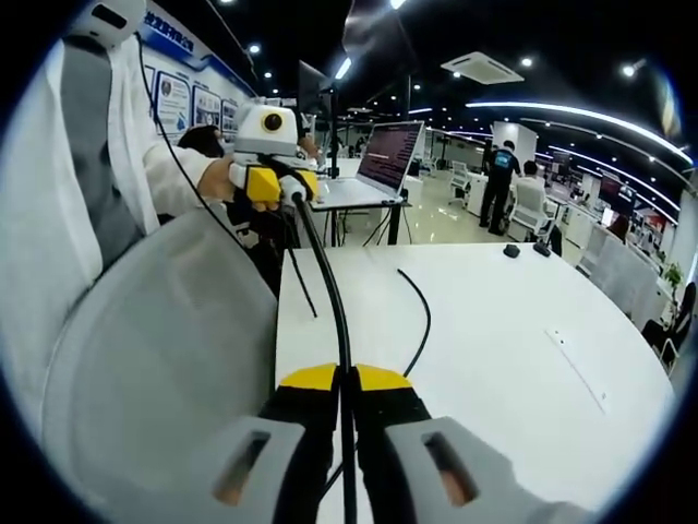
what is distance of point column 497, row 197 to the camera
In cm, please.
282.9 centimeters.
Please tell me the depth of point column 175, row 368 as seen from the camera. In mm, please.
178 millimeters.
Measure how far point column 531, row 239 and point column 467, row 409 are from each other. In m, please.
3.125 meters.
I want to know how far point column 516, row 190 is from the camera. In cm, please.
210.4 centimeters.
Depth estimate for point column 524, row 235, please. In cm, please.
254.6 centimeters.
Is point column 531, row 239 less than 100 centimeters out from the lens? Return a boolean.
False
